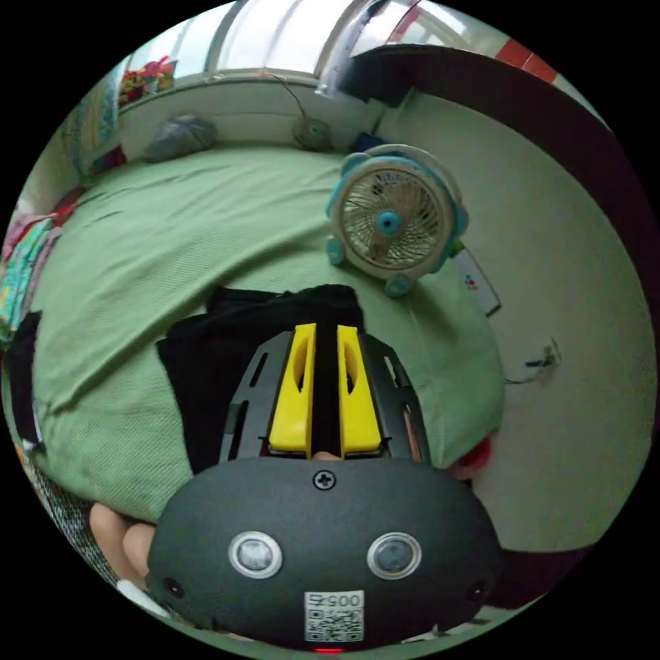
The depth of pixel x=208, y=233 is 37.9 centimeters.
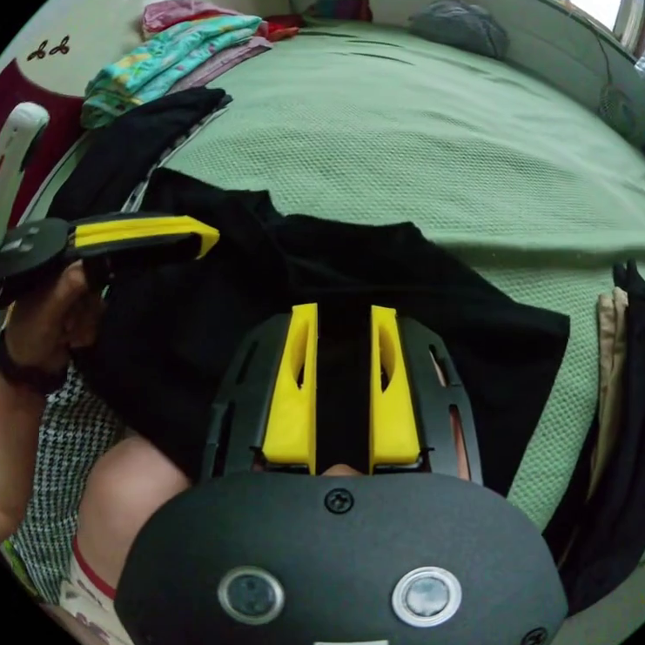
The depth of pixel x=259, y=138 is 28.5 centimeters.
